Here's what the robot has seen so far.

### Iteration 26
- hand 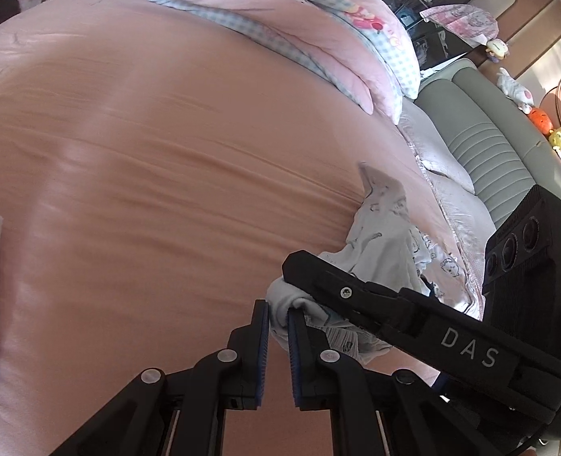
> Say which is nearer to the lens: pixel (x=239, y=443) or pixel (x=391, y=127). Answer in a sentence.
Pixel (x=239, y=443) is nearer the lens.
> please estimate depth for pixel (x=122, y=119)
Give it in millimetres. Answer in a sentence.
It's roughly 213 mm from the lens.
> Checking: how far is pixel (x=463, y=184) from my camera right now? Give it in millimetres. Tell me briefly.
About 782 mm from the camera.
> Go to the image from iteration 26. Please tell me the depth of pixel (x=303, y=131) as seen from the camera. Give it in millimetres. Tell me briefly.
Estimated at 386 mm.

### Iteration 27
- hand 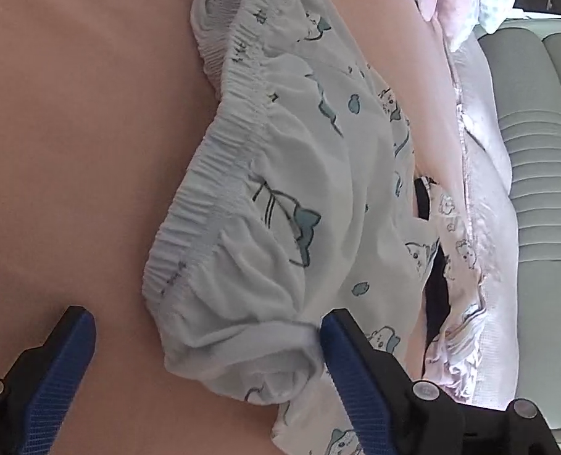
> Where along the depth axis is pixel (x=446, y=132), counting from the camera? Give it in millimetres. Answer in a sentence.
Its depth is about 636 mm.
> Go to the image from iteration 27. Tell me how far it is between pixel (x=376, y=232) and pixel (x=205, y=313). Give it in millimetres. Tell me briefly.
Around 123 mm.
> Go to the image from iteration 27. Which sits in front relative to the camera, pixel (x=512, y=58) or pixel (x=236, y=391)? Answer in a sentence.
That would be pixel (x=236, y=391).

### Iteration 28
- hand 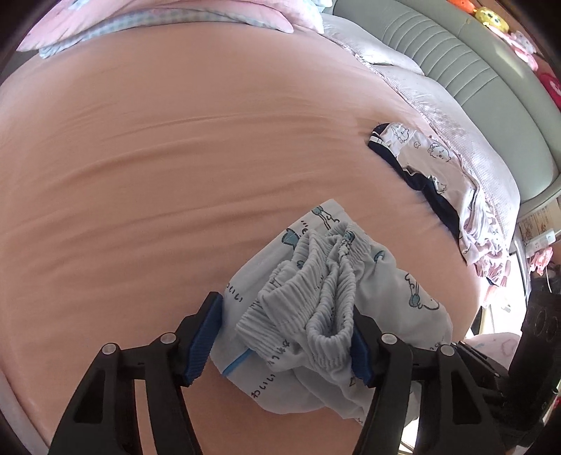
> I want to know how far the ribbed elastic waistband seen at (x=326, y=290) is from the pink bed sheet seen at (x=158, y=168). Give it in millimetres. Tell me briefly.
Straight line: 148 mm.
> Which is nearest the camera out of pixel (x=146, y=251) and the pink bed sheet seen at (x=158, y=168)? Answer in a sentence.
It's pixel (x=146, y=251).
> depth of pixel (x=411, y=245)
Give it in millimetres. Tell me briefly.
Close to 193 mm.
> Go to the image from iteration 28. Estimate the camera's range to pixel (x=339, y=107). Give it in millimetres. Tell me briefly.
Maybe 259 mm.
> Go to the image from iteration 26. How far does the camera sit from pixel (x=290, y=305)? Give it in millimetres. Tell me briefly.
Around 113 mm.
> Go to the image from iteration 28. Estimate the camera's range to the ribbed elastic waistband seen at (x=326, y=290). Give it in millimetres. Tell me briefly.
Estimated at 96 mm.
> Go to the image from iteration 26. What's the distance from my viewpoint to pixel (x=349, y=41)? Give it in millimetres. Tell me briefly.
Roughly 505 mm.
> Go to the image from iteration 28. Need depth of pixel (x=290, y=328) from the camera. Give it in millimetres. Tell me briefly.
Looks like 86 mm.
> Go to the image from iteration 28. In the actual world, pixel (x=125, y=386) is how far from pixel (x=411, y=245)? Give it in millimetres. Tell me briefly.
approx 246 mm
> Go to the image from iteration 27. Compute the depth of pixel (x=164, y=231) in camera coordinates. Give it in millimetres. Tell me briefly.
118 mm or so.
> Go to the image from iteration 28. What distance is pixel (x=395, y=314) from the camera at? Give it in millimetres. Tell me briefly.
101 mm or so.
